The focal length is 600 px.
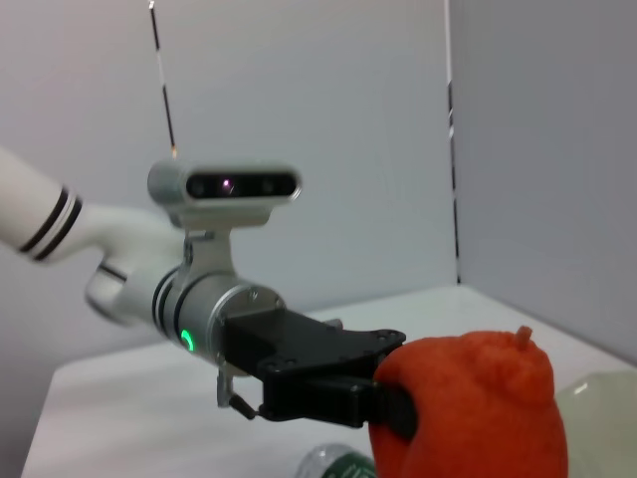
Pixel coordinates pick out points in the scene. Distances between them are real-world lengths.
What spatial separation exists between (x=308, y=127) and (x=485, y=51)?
0.256 m

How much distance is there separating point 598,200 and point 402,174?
1.030 feet

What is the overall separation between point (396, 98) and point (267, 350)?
636 mm

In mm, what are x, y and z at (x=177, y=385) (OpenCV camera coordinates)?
(-170, 167, 699)

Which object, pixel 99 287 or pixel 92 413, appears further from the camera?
pixel 92 413

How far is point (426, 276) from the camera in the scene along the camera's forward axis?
0.944 meters

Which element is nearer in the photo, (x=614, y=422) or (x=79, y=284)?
(x=614, y=422)

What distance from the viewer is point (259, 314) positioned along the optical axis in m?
0.366

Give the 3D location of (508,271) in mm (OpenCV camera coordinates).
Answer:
(250, 42, 828)

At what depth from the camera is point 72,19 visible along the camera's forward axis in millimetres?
754

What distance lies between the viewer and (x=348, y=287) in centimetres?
91.8

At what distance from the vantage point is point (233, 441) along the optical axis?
566 millimetres

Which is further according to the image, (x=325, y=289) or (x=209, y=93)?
(x=325, y=289)

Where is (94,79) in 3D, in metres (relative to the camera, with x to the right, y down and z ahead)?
(-0.294, -0.206, 0.774)

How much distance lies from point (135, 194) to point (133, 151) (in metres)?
0.057

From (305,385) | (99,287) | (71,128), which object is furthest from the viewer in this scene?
(71,128)

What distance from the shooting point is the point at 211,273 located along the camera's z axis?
392 millimetres

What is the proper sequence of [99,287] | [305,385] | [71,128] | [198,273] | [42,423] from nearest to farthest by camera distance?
[305,385] → [198,273] → [99,287] → [42,423] → [71,128]

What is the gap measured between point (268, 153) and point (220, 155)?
6.6 cm

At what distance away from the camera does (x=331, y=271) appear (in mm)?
906

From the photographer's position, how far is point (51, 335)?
811mm

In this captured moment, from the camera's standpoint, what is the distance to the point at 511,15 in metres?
0.731

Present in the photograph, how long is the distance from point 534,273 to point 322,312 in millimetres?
306
